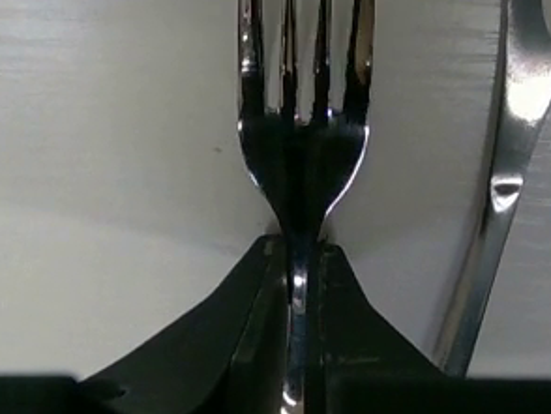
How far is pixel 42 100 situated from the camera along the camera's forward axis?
0.130m

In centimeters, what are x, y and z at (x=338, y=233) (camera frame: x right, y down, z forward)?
(1.3, 0.5, 14.7)

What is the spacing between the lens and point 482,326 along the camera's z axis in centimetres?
16.3

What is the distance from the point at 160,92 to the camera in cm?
12.8

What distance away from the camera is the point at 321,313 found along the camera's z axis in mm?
102

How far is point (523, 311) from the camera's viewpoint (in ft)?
0.524

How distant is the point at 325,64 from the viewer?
0.121 m

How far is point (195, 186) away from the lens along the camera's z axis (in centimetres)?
14.1

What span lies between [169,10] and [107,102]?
0.84 inches

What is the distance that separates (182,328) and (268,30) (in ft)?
0.165

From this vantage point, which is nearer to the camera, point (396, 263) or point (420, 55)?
point (420, 55)

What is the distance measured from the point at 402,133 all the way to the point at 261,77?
0.091 ft

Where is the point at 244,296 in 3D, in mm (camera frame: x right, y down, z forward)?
(-4, 13, 110)

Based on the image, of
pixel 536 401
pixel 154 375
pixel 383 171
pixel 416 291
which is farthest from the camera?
pixel 416 291

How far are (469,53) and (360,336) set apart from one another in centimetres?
5.4

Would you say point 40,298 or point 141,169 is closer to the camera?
point 141,169

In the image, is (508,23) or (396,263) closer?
(508,23)

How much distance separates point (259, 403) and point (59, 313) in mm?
72

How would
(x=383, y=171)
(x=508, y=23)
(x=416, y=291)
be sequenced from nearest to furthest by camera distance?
1. (x=508, y=23)
2. (x=383, y=171)
3. (x=416, y=291)

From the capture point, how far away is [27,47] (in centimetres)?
12.4

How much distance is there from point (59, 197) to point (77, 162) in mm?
10

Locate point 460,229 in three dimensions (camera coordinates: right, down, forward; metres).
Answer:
(0.037, 0.004, 0.145)

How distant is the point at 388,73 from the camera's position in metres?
0.123
